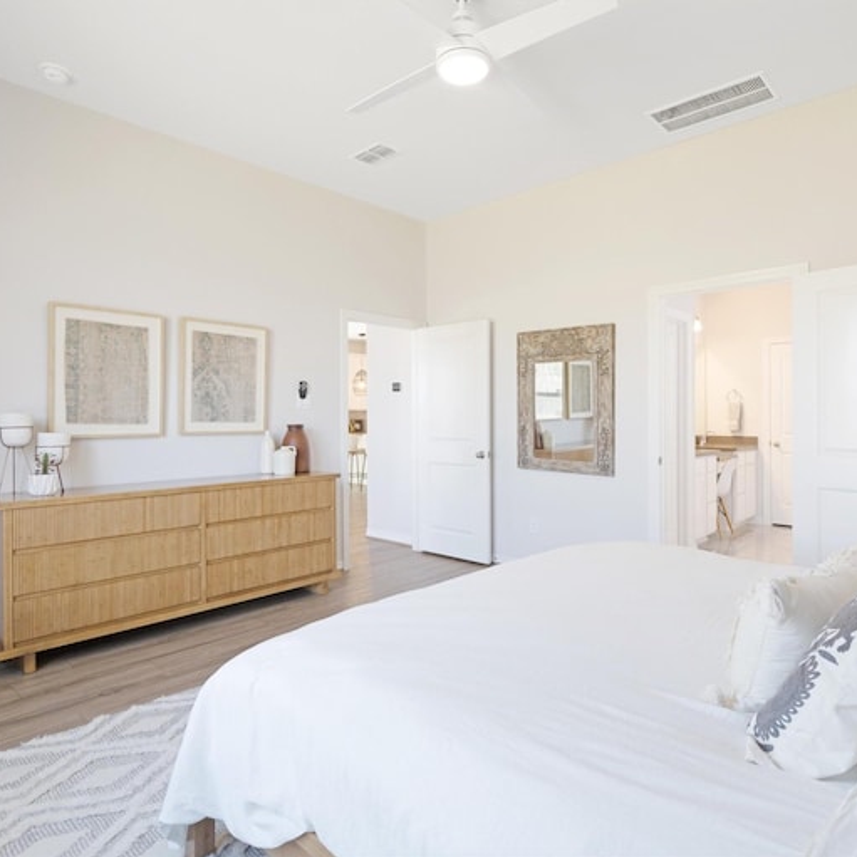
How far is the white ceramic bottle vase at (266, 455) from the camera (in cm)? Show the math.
Endpoints: (269, 430), (264, 475)
Physical size ≈ 31.6 cm
Size in pixels = √((269 - 264)² + (475 - 430)²) = 45 px
Focal length ≈ 590 px
Distance from the camera = focal length · physical size / size in pixels = 590 · 31.6 / 45 = 414.3 cm
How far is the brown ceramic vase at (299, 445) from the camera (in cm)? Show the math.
Endpoints: (293, 423), (298, 475)
Physical size ≈ 37.7 cm
Size in pixels = √((298 - 293)² + (475 - 423)²) = 52 px
Distance from the camera = focal length · physical size / size in pixels = 590 · 37.7 / 52 = 427.8 cm
